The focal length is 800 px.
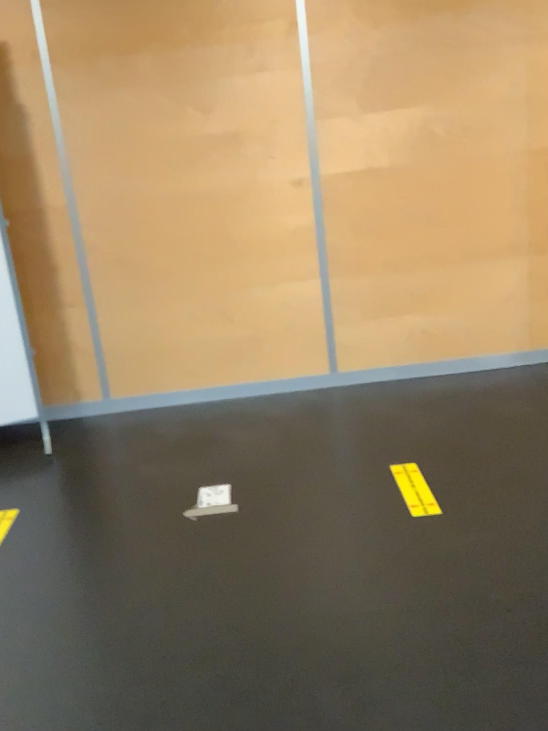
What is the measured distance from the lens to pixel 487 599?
231 cm

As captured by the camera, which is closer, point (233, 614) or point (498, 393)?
point (233, 614)

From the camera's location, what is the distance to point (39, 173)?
12.2ft

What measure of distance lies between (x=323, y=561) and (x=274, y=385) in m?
1.58

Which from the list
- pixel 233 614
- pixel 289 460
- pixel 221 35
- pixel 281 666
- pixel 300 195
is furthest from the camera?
pixel 300 195

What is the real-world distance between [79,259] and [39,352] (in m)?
0.53

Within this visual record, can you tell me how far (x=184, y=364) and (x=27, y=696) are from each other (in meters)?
2.13

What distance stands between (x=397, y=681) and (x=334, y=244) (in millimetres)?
2302

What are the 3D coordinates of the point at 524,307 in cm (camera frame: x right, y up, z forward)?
(125, 29, 402)

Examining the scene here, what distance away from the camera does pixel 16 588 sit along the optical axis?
2.61 metres

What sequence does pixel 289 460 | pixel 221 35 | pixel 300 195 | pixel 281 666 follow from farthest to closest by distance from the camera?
pixel 300 195
pixel 221 35
pixel 289 460
pixel 281 666

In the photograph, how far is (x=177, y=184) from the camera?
3756 mm

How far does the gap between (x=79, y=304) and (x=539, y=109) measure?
2.38 meters

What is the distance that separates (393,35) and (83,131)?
149 cm

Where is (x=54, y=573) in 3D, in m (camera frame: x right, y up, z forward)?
(-0.73, -0.69, 2.68)

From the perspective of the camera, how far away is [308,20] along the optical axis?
355 cm

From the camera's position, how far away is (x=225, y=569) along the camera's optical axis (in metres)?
2.60

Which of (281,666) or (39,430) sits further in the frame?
(39,430)

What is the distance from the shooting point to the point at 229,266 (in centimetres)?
389

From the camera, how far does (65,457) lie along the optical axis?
3611 millimetres

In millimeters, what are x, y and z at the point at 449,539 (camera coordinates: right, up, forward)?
(570, -563, 2634)

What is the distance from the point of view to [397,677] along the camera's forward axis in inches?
80.4
